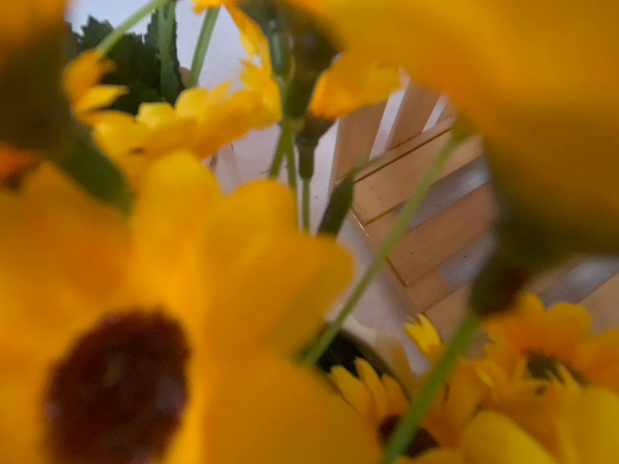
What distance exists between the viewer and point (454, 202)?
0.179 m

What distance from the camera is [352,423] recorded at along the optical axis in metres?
0.066

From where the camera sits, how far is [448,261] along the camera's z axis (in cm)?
16.9

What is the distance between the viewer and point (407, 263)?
0.165 m

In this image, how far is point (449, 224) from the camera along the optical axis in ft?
0.567

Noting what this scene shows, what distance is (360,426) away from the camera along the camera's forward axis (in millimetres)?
67
